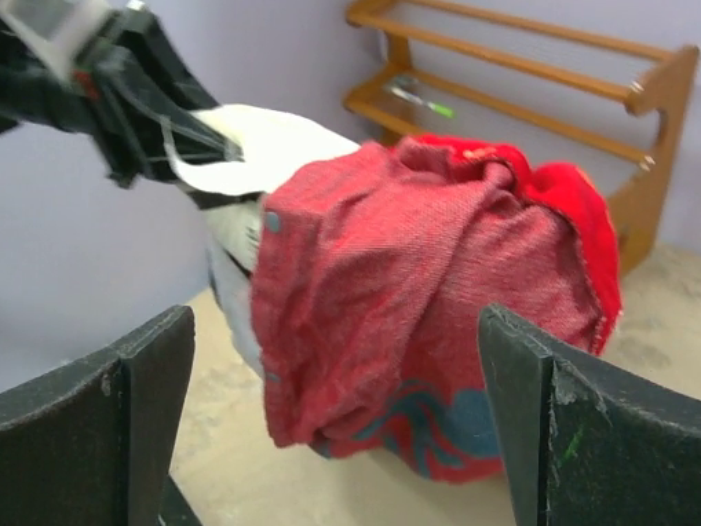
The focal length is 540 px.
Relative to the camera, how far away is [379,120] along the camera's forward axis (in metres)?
0.879

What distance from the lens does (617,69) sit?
24.97 inches

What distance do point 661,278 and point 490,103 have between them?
13.68 inches

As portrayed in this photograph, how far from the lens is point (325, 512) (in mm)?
608

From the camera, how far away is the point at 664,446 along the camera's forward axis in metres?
0.064

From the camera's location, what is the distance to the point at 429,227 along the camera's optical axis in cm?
24.3

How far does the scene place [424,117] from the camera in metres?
0.892

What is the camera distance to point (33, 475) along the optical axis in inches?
2.74

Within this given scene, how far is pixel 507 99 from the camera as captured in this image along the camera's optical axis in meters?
0.815

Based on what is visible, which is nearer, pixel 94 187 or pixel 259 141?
pixel 259 141

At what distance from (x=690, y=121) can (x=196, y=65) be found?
0.648m

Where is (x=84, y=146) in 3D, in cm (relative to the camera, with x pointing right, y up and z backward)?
(-35.7, 15.6, -71.3)

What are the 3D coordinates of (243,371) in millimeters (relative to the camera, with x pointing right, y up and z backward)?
(-154, -154, -771)

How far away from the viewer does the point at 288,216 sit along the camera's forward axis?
0.877ft

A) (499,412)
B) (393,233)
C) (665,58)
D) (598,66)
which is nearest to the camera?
(499,412)

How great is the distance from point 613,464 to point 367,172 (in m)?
0.218

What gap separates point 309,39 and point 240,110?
58.1cm

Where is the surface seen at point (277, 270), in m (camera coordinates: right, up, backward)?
(-0.038, -0.004, -0.282)

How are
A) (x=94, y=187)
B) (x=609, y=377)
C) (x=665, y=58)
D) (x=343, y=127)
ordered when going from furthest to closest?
(x=343, y=127) → (x=94, y=187) → (x=665, y=58) → (x=609, y=377)

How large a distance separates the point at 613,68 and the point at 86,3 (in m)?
0.583

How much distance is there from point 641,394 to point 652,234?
2.404 ft

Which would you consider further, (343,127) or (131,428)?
(343,127)
